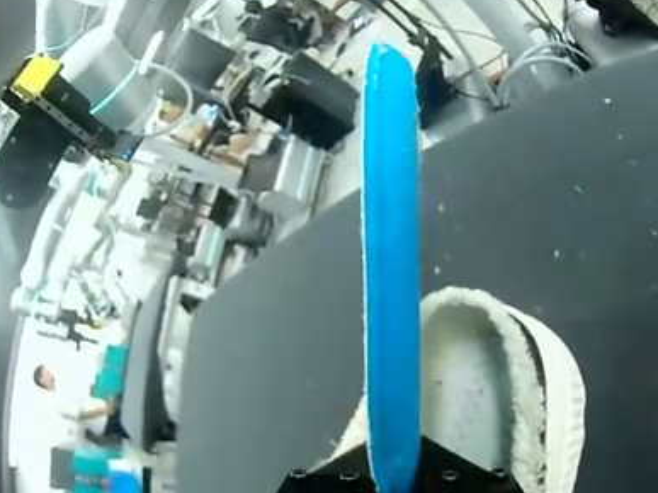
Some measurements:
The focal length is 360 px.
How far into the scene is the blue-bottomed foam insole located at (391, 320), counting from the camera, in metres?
About 0.073 m.
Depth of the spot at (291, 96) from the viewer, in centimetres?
About 191.6 cm.
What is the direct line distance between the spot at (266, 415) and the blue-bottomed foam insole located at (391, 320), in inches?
About 10.8 in.
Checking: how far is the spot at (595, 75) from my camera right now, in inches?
About 6.3 in.
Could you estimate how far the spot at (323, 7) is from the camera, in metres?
About 3.349 m.
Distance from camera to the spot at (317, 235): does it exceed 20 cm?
Yes.
